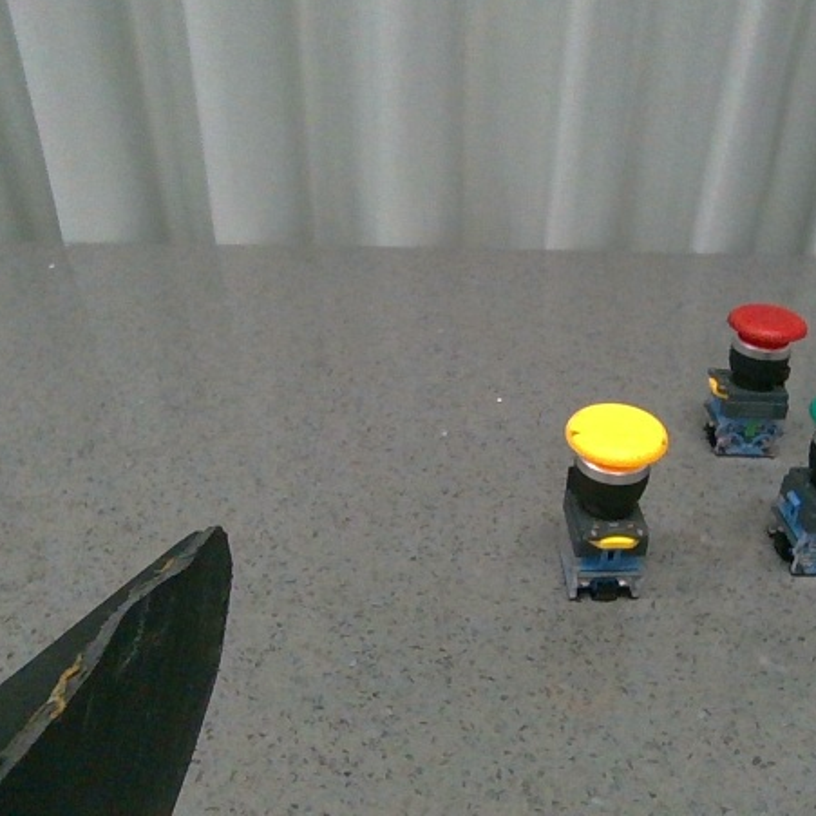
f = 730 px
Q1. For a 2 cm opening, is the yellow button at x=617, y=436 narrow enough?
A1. No.

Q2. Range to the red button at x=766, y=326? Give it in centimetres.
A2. That's 35.4 cm.

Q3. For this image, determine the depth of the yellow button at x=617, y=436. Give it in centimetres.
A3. It's roughly 27.4 cm from the lens.

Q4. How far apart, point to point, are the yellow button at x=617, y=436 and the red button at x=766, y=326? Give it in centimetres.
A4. Looks like 13.1 cm.

